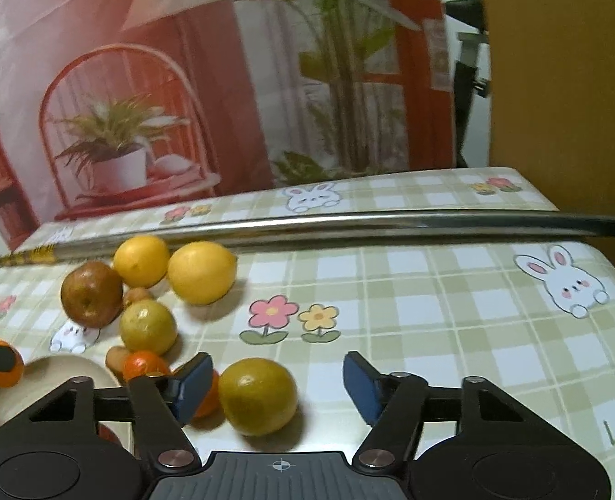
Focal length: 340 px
1. Would point [15, 135] be more than 34 centimeters from the camera in this shot? True or false?
True.
2. Where in the image do you see any yellow-green citrus, and how far from the camera (in cm)?
[257, 395], 17.3 centimeters
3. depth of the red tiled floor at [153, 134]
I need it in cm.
Not visible.
4. Which has the larger distance to the camera, point [101, 485] or point [445, 396]?
Point [445, 396].
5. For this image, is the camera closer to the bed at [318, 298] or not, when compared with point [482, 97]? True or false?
Not in view.
